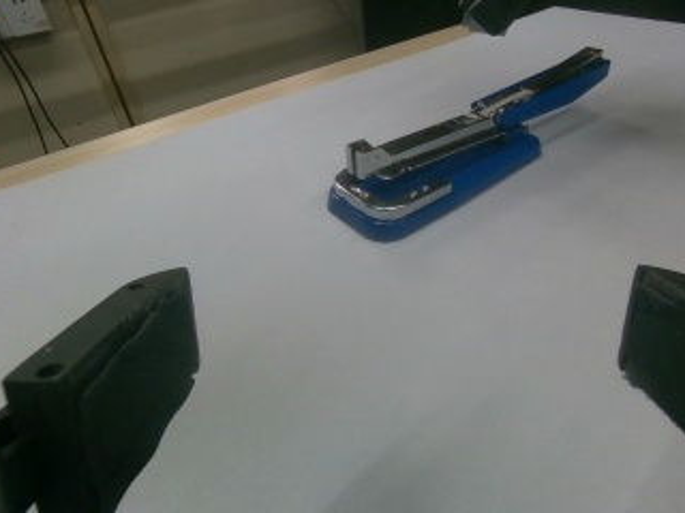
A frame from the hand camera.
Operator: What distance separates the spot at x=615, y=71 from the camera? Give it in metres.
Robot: 0.381m
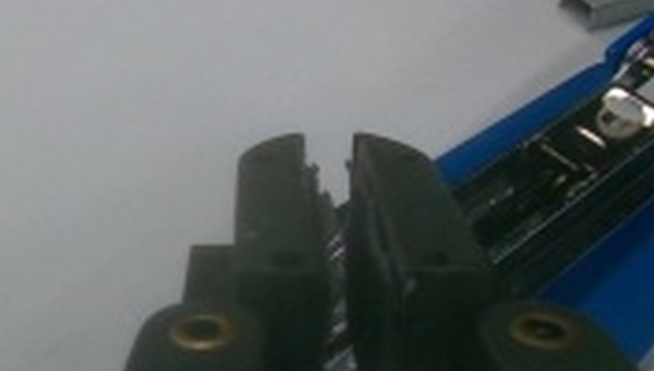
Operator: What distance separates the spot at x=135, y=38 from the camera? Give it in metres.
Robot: 0.210m
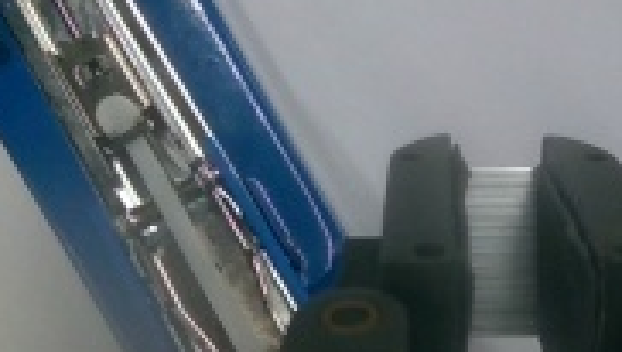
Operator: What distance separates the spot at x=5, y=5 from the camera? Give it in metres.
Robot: 0.168m
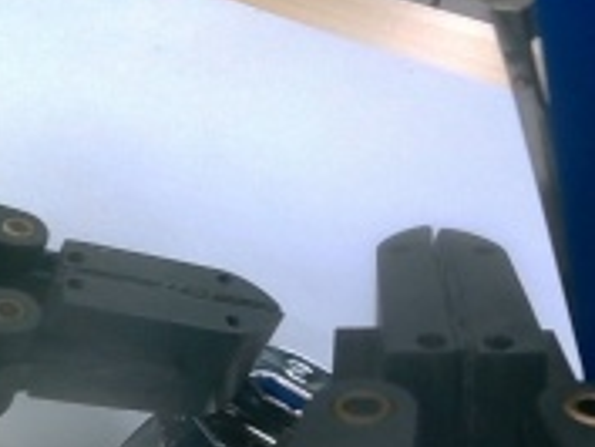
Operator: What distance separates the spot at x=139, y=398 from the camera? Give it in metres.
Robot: 0.131m
